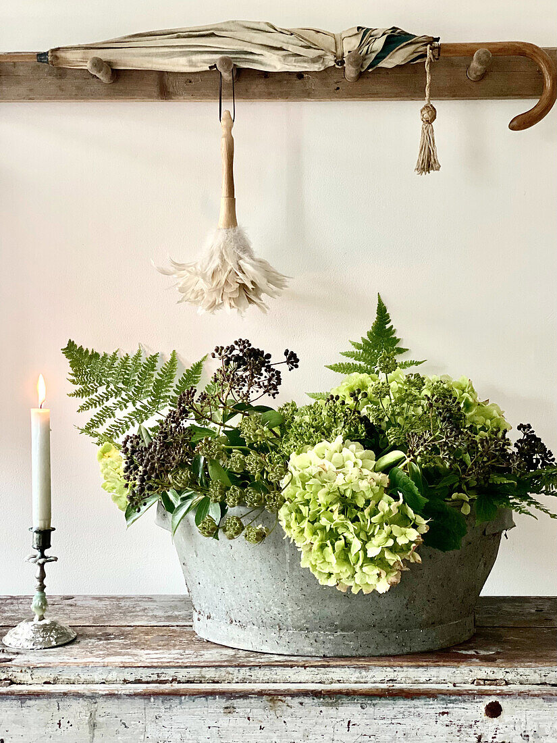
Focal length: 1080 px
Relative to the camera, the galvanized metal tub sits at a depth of 4.5 feet.
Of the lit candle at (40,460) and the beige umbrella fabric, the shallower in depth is the lit candle.
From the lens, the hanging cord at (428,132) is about 5.7 feet away.
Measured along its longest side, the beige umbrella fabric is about 2.1 feet.
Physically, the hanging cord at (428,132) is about 0.7 feet in length.
